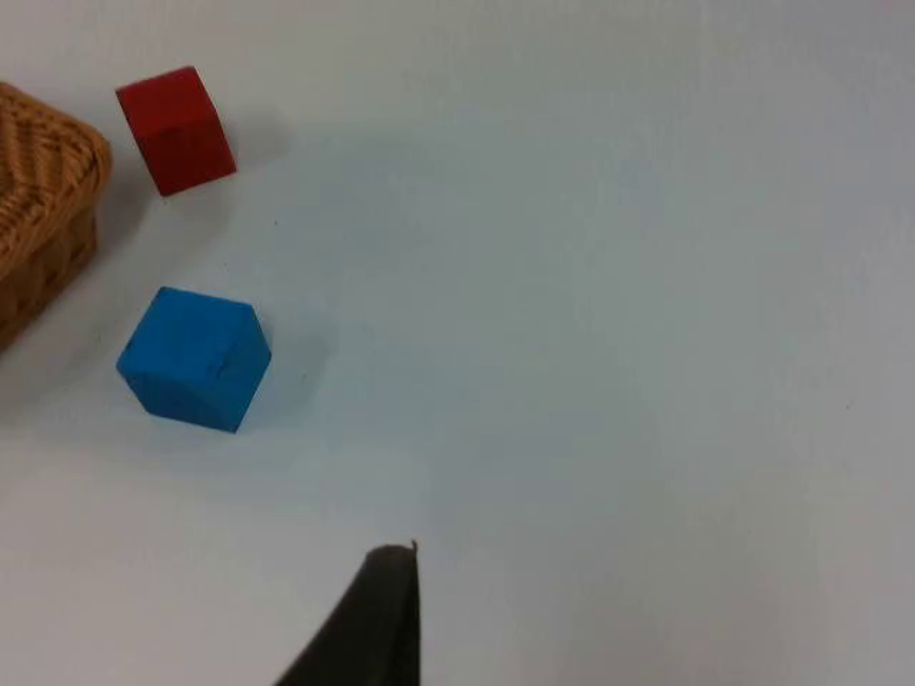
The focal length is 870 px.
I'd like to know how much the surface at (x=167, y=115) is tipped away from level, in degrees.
3

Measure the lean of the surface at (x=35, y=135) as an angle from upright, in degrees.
17

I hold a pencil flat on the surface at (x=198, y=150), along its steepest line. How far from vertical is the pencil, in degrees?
1

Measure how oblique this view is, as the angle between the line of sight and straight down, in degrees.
34

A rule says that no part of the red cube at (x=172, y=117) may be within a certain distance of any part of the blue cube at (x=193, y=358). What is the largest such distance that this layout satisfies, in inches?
4.4

